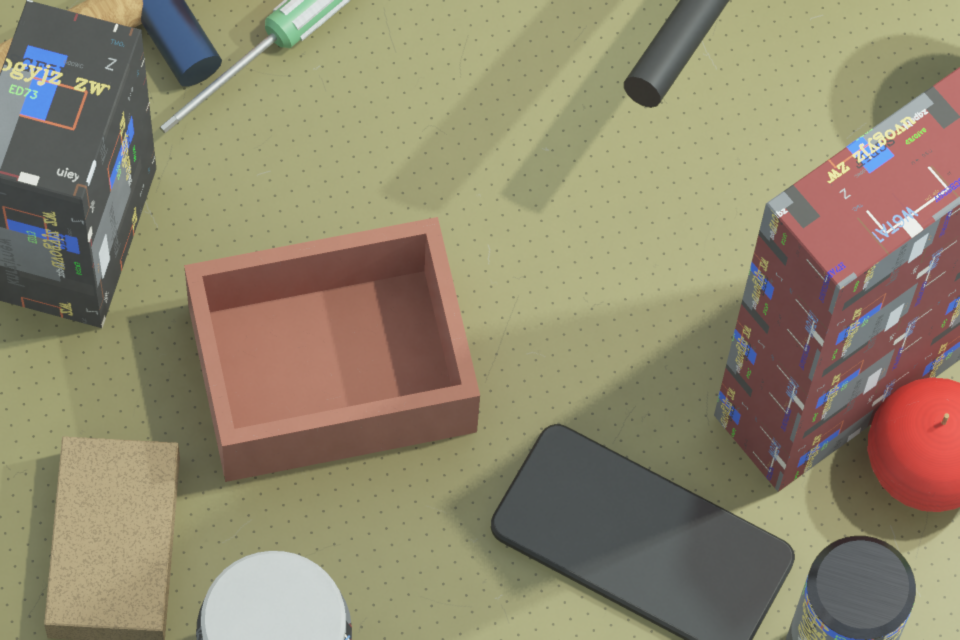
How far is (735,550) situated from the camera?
2.002 metres

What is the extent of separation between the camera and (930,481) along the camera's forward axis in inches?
77.67

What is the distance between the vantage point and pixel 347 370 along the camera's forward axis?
2.039 metres

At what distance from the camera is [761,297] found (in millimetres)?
1865

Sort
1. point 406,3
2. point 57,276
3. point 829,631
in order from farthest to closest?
point 406,3 → point 57,276 → point 829,631

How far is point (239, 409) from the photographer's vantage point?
2.028m

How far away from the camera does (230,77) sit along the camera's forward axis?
2.092 meters

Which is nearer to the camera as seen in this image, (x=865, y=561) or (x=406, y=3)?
(x=865, y=561)

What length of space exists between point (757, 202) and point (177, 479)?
350mm

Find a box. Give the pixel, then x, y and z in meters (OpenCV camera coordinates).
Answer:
(112, 540), at (-0.189, 0.113, 1.976)

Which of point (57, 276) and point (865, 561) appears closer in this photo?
point (865, 561)

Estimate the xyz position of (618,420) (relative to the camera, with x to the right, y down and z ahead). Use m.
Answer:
(0.073, 0.053, 2.036)

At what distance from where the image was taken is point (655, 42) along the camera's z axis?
1.990 meters

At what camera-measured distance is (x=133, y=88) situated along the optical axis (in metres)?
1.950

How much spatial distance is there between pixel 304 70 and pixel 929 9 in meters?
0.348

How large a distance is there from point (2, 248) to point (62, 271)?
0.108 ft

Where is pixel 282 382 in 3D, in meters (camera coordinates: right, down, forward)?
(-0.104, 0.033, 2.035)

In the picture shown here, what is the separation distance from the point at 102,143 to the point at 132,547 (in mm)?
216

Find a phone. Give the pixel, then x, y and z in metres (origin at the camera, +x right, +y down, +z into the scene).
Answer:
[641, 539], at (0.084, 0.114, 2.002)
